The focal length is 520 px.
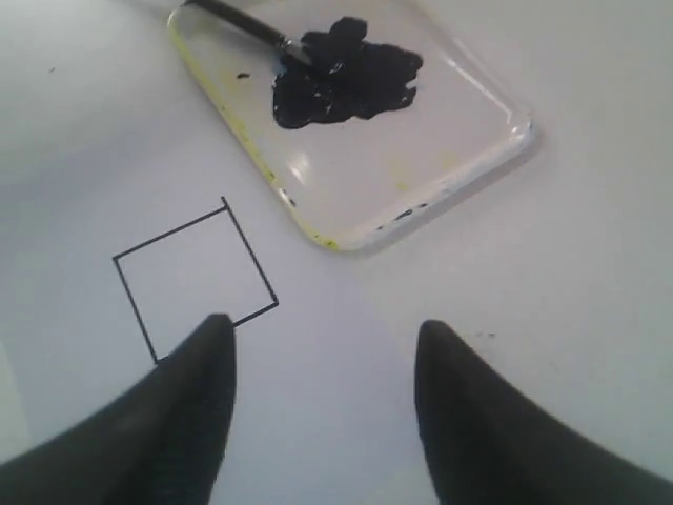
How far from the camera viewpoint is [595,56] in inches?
16.41

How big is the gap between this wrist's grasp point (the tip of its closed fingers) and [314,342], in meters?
0.201

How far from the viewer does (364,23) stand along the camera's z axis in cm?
43.4

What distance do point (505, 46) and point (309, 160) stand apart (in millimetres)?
191

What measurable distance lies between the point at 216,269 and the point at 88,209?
0.104 meters

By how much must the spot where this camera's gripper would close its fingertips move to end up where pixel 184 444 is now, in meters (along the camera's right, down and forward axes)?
(-0.021, -0.002, -0.046)

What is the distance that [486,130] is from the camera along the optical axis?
383 mm

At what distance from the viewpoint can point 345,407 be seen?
300mm

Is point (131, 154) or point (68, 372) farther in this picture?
point (131, 154)

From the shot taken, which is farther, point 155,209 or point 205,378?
point 155,209

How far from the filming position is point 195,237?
13.83 inches

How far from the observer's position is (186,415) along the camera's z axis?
0.248 feet

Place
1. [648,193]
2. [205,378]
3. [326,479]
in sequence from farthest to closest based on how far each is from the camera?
[648,193] → [326,479] → [205,378]

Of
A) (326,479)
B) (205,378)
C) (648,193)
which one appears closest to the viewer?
(205,378)

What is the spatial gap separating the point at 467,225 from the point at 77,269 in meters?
0.261

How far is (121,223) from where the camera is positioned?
0.358 meters

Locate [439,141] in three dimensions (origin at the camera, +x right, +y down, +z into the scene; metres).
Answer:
(0.076, -0.066, 0.381)

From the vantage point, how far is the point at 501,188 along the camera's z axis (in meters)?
0.363

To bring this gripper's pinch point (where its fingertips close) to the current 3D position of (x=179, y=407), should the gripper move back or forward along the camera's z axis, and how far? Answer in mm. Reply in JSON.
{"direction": "back", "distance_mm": 44}

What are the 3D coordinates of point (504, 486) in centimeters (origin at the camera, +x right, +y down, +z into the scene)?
(2.1, 3.2, 6.5)

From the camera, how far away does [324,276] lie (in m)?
0.337

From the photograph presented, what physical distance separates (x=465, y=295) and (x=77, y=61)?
354 millimetres

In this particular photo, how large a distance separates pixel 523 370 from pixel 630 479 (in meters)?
0.261

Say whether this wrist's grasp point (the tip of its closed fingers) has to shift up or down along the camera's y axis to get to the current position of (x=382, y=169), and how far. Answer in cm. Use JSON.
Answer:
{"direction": "up", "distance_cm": 7.6}

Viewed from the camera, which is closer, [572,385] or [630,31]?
[572,385]

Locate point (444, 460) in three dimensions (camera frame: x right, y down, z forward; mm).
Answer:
(20, 42, 95)

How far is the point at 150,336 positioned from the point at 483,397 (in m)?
0.279
